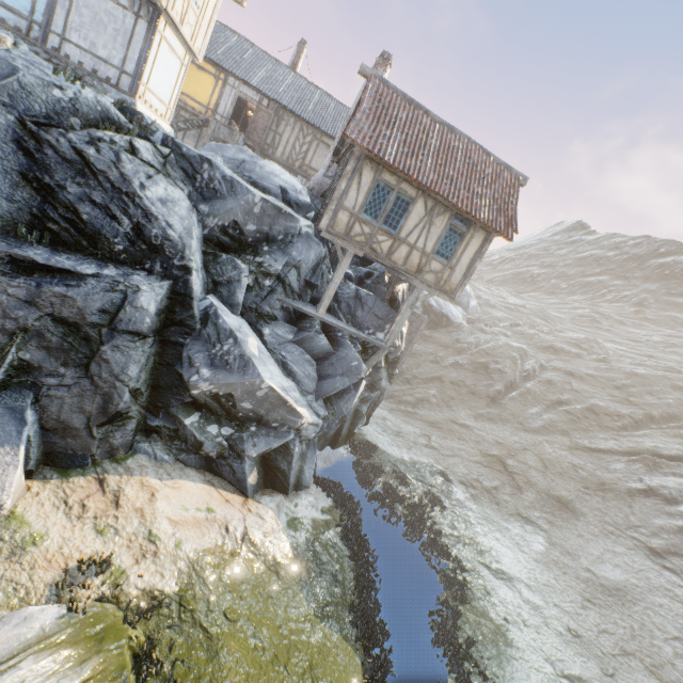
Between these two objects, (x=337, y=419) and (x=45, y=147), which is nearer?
(x=45, y=147)

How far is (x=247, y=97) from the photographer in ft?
68.8

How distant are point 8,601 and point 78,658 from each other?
5.00 feet

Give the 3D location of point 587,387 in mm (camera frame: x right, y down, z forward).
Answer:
(24468, 4618, 33969)

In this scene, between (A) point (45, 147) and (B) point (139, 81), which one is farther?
(B) point (139, 81)

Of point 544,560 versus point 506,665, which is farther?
point 544,560

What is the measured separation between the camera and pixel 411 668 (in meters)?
9.52

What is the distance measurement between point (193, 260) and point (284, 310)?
5106 mm

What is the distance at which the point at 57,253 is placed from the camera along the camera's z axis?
7.32m

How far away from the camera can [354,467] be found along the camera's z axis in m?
18.0

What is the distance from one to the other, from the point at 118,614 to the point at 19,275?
6.68 metres

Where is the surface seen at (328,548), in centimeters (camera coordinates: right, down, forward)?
(-44, 686, 1135)

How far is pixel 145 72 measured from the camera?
12.2 meters

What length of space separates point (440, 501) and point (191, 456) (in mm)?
13058

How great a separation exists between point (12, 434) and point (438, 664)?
40.9 ft

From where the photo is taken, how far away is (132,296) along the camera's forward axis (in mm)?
7770

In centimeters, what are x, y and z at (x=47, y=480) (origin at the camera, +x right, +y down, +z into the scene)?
(-634, 300, 736)

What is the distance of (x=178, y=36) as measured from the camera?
1299 centimetres

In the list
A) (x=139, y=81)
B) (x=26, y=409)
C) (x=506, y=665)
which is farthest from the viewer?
(x=139, y=81)

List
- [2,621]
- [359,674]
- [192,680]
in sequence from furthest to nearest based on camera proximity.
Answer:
[359,674]
[192,680]
[2,621]

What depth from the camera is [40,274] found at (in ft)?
22.7

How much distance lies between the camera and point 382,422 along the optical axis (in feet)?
80.6

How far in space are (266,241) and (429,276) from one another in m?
6.52
